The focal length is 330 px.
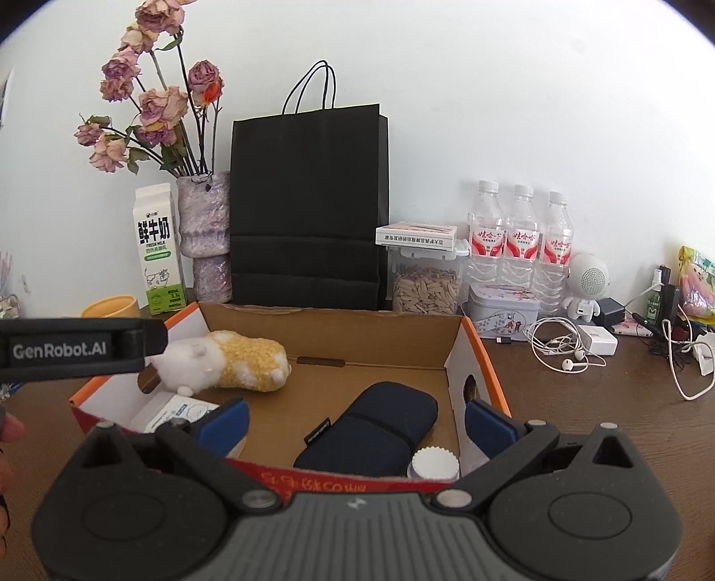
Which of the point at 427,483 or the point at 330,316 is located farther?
the point at 330,316

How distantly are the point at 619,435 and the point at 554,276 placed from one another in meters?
0.50

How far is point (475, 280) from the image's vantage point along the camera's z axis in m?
0.51

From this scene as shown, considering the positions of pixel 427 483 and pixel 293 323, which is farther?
pixel 293 323

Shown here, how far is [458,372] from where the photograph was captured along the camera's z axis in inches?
12.87

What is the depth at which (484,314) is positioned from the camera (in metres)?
0.45

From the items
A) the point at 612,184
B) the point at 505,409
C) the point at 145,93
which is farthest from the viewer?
the point at 612,184

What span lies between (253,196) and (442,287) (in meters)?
0.33

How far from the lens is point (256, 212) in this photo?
0.49 m

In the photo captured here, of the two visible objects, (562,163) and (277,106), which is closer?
(562,163)

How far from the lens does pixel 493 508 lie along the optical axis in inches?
1.99

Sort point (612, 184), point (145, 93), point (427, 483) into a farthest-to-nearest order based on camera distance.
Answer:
point (612, 184)
point (145, 93)
point (427, 483)

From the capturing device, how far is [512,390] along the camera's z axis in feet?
1.13

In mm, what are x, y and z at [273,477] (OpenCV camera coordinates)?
(-47, 85, 166)

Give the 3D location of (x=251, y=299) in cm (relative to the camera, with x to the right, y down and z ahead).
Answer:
(-18.4, -4.1, 55.3)

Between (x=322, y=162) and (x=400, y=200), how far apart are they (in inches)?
6.33

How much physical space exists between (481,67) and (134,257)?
0.89 metres

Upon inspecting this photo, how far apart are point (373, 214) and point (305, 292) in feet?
0.54

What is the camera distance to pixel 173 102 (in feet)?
1.18

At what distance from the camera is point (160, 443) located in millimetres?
74

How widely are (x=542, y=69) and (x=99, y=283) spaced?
122.1 cm

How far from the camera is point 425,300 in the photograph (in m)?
0.48

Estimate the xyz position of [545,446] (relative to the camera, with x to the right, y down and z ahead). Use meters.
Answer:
(0.048, 0.032, 0.071)
